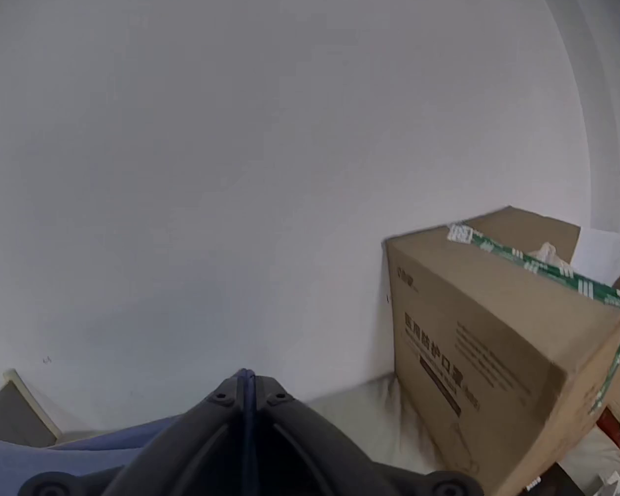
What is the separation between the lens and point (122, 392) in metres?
0.735

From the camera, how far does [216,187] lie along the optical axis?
64.7cm

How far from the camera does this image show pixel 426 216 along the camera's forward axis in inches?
31.10

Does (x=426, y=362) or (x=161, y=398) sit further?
(x=161, y=398)

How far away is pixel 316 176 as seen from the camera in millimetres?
693

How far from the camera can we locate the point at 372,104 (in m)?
0.672

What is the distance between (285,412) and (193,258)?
2.195ft

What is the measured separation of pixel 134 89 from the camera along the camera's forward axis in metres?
0.532

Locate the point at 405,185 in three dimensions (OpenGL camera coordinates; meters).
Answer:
(0.269, 0.172, -0.751)

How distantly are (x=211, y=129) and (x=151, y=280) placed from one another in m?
0.429

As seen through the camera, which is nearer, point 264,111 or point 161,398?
point 264,111

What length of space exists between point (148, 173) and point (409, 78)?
743 mm

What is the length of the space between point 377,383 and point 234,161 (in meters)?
0.844

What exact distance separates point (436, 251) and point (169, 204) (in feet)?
2.195

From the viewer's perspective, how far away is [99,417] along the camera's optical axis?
74.3 centimetres

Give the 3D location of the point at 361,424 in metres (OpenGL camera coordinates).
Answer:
(0.184, -0.532, -0.751)

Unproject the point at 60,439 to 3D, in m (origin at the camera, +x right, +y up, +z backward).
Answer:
(-1.041, -0.851, -0.671)

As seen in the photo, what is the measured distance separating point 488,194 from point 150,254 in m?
1.048

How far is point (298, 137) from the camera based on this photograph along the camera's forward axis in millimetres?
657

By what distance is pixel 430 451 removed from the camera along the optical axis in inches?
23.71

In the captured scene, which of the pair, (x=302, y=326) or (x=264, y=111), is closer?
(x=264, y=111)
